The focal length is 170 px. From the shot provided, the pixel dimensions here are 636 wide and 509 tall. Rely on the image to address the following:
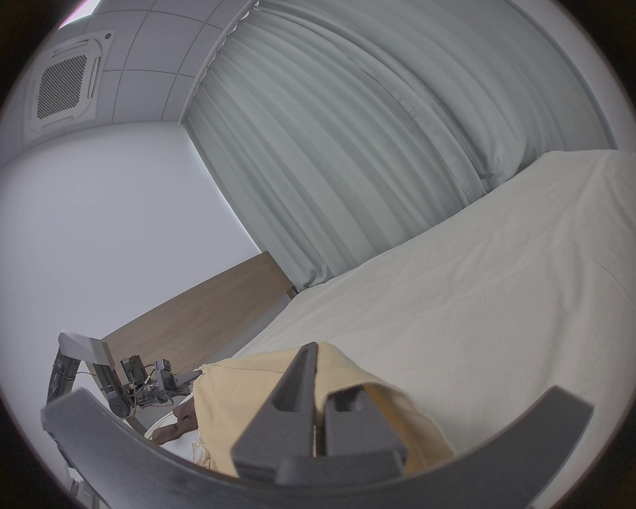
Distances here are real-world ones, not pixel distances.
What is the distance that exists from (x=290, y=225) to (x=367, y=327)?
3.315 ft

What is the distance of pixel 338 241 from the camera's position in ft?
3.837

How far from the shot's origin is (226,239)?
132.4 centimetres

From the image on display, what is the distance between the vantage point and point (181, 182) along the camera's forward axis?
1.206 meters

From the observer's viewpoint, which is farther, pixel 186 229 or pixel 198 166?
pixel 198 166

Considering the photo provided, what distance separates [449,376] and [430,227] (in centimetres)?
87.2

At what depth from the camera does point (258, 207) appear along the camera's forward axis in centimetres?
133.3

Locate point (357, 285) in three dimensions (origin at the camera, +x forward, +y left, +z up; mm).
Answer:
(770, -189, -135)

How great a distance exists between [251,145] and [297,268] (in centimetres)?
105.3

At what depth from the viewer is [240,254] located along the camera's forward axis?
1352mm

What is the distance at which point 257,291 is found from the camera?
122.5 centimetres

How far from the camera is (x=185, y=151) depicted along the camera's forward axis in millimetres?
1341

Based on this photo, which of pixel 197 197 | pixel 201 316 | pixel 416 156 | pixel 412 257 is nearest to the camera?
pixel 412 257

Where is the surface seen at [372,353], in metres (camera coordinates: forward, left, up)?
(0.316, -0.115, -0.202)

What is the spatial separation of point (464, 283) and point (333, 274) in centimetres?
97.9

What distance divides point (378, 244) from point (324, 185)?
51.0 cm

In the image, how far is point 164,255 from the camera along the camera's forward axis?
92.3 cm

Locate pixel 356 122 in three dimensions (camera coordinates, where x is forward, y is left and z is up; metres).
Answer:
(0.799, -0.221, 0.749)

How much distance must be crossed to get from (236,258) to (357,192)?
103.7 cm

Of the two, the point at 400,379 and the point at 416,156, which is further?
the point at 416,156

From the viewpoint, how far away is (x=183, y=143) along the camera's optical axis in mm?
1363

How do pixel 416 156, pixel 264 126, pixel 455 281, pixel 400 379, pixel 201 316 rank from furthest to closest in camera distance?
pixel 264 126 > pixel 201 316 > pixel 416 156 > pixel 455 281 > pixel 400 379

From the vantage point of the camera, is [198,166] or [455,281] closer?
[455,281]
